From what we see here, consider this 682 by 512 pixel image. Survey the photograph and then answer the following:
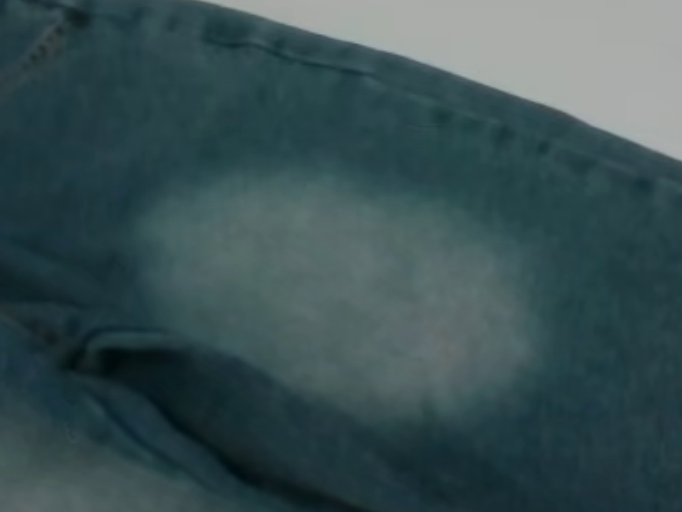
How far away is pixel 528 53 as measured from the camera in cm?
47.1

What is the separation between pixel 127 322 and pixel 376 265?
3.70 inches

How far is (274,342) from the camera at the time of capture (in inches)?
15.94

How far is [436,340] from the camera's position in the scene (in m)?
0.390

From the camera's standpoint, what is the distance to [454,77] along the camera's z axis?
469 millimetres

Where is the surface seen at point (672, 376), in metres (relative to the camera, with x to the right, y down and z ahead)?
(0.110, 0.040, 0.359)

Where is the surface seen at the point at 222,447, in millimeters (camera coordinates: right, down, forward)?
(-38, 62, 364)

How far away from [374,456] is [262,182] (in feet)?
0.460

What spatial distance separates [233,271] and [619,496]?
0.172 m

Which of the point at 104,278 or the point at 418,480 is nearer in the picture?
the point at 418,480

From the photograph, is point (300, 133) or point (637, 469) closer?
point (637, 469)

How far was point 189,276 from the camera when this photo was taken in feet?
1.422

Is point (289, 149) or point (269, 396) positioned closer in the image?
point (269, 396)

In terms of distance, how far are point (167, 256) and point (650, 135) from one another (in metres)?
0.197

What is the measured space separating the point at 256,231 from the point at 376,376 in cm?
8.9

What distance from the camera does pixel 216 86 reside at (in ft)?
1.638

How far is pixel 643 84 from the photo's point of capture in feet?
1.455

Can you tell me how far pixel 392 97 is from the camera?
470mm

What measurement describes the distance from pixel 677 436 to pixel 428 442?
8.0 cm

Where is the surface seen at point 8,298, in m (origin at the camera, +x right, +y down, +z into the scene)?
(-0.128, 0.016, 0.441)

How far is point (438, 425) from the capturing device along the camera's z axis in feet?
1.208
